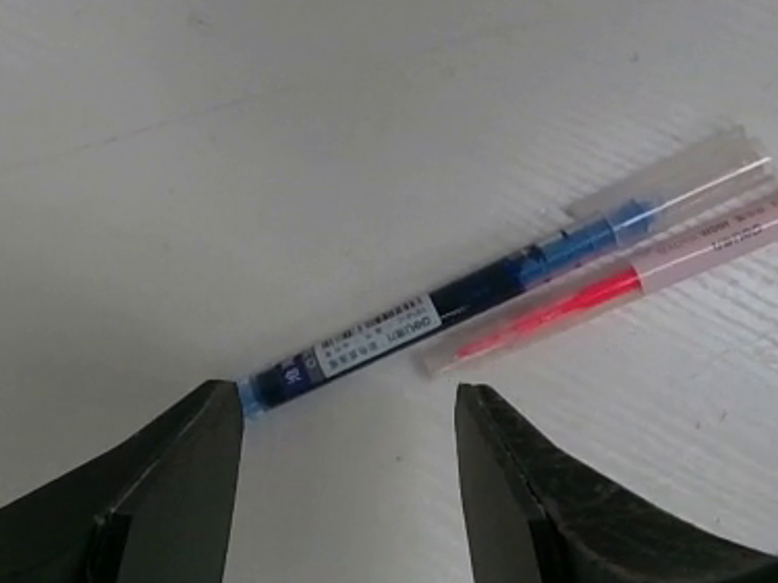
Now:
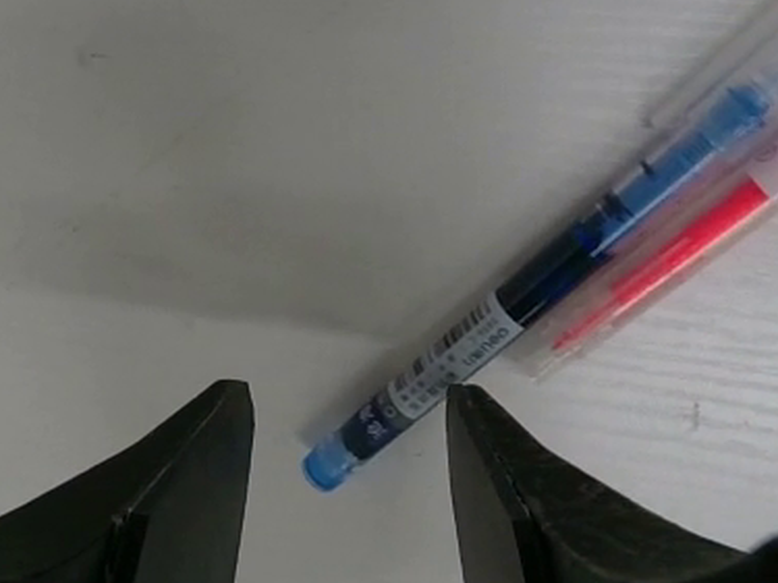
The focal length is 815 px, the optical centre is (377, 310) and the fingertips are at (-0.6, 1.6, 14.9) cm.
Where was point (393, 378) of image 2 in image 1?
[322, 338]
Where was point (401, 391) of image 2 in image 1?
[326, 348]
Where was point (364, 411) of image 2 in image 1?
[287, 361]
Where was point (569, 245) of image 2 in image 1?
[503, 272]
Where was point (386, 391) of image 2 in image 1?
[314, 347]
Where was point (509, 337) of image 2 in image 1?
[430, 326]
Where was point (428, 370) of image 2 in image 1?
[355, 337]
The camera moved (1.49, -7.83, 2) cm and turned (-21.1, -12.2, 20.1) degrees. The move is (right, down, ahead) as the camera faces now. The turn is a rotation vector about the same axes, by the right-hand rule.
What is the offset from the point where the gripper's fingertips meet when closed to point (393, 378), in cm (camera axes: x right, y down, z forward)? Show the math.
Match in image 1: (322, 338)
Lens distortion: small
Without the rotation = (322, 338) rotated by (21.1, 12.2, -20.1) degrees = (455, 19)
Shift in y = 19 - 378 = -359 px
Pixels from centre = 19 - 310 = -291 px
Depth = (focal length * move down - pixels from centre * move ahead) / shift = (815 * (-7.83) - (-291) * 2) / (-359) = (-6381.45 - (-582)) / (-359) = -5799.45 / (-359) = 16.2 cm
Right of the camera = (x - centre x) * depth / focal length = (393 - 377) * 16.2 / 815 = 0.3 cm
Down from the camera = (y - centre y) * depth / focal length = (378 - 310) * 16.2 / 815 = 1.4 cm
From the fingertips = (right, down, depth) - fingertips = (0.3, 1.4, 16.2) - (-0.6, 1.6, 14.9) = (0.9, -0.2, 1.3) cm
Is that point where the fingertips would close? maybe
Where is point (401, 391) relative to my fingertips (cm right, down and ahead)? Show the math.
Match in image 1: (326, 348)
Lens distortion: small
Without the rotation = (326, 348) rotated by (21.1, 12.2, -20.1) degrees = (463, 27)
Shift in y = 27 - 391 = -364 px
Pixels from centre = 27 - 310 = -283 px
Depth = (focal length * move down - pixels from centre * move ahead) / shift = (815 * (-7.83) - (-283) * 2) / (-364) = (-6381.45 - (-566)) / (-364) = -5815.45 / (-364) = 16.0 cm
Right of the camera = (x - centre x) * depth / focal length = (401 - 377) * 16.0 / 815 = 0.5 cm
Down from the camera = (y - centre y) * depth / focal length = (391 - 310) * 16.0 / 815 = 1.6 cm
From the fingertips = (right, down, depth) - fingertips = (0.5, 1.6, 16.0) - (-0.6, 1.6, 14.9) = (1.1, 0.0, 1.1) cm
Is that point where the fingertips would close? maybe
